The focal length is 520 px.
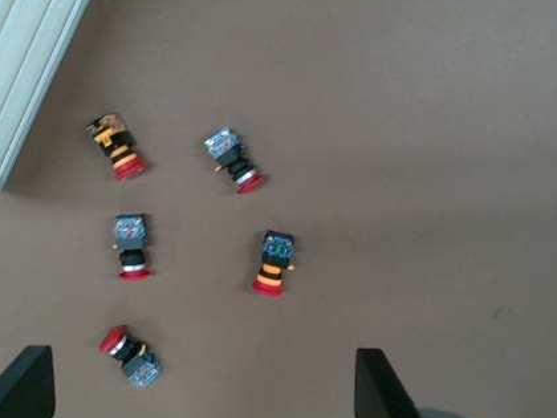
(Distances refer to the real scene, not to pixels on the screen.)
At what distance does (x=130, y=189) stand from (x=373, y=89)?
32.0 cm

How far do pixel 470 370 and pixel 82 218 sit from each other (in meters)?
0.540

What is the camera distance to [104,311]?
64.7 cm

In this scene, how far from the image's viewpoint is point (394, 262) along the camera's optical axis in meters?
0.671

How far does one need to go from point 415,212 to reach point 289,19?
0.285 m

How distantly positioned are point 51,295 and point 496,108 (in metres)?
0.603

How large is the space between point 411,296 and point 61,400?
47.6cm

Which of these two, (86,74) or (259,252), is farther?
(259,252)

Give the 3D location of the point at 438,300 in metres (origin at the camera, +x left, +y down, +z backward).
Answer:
(-0.204, 0.117, -0.686)

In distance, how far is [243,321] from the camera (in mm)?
666

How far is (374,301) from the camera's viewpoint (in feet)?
2.223

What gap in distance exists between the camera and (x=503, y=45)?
2.076ft

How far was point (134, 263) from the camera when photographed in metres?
0.615

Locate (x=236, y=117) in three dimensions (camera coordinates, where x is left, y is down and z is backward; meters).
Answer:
(0.051, -0.111, -0.617)

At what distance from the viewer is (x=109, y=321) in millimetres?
650

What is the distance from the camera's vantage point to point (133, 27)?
586 millimetres

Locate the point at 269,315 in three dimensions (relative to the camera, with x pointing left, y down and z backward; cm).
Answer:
(1.2, 13.6, -66.8)

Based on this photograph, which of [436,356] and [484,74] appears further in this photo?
[436,356]

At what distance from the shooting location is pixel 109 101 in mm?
599

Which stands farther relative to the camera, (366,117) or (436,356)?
(436,356)

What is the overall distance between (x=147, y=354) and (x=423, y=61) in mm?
499

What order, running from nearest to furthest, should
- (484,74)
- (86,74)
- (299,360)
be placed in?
1. (86,74)
2. (484,74)
3. (299,360)

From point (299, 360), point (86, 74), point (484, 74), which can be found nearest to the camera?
point (86, 74)
